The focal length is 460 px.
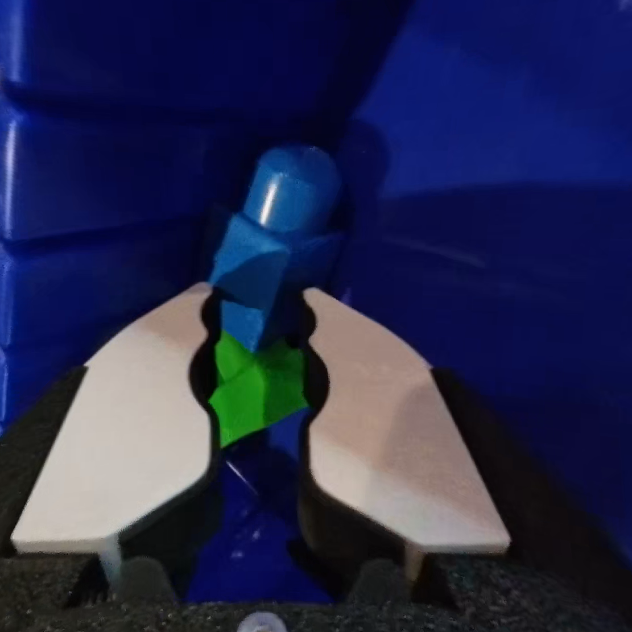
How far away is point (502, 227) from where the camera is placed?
0.423 feet

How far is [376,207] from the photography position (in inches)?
5.67

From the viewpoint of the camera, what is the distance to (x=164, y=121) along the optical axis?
100mm

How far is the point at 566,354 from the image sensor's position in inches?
5.13

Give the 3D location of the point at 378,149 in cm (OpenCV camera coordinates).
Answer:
(1.7, -4.9, 13.9)

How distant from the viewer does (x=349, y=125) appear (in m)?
0.14

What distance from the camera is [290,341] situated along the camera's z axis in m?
0.15

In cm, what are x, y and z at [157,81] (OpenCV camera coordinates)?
(-3.3, -4.9, 9.3)

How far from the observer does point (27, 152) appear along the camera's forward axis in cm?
8.1

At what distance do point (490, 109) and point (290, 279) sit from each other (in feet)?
0.22

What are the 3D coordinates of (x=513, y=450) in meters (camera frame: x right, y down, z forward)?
(0.032, 0.022, 0.080)

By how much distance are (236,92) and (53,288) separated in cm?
6.6

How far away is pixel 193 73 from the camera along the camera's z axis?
3.87 inches

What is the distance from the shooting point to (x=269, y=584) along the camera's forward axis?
0.18 metres
